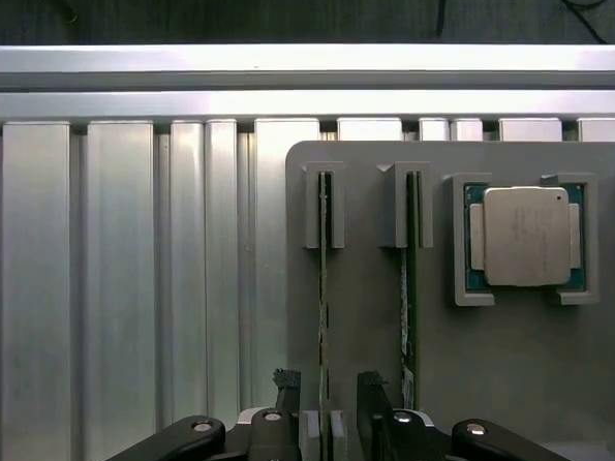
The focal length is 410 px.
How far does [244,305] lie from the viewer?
19.3cm

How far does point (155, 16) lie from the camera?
103.8cm

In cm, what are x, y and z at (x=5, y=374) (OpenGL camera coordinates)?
(-14.1, -6.7, -18.8)

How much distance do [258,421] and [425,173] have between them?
0.371 ft

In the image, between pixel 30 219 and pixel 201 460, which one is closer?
pixel 201 460

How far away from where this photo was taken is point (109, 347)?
7.47 inches

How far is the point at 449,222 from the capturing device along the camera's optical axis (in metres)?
0.186

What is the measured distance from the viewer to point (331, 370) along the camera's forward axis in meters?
0.183

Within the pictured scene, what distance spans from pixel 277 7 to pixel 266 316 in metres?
1.063

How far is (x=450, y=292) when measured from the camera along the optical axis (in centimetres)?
18.5

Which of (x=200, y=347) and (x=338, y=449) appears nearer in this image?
(x=338, y=449)

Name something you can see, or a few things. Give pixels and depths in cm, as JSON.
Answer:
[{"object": "processor chip", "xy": [526, 237], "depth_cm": 17.5}, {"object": "grey holder plate", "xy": [372, 319], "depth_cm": 18.5}, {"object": "ribbed aluminium table", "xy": [104, 289], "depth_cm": 19.1}]

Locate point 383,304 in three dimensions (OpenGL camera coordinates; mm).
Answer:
(35, -34, -185)

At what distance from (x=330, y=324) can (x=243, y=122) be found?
0.104 metres

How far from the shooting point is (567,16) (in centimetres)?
108.9

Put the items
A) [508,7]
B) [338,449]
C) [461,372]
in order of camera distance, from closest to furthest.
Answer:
[338,449] → [461,372] → [508,7]

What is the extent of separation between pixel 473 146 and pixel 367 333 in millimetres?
101

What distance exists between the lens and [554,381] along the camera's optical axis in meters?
0.187
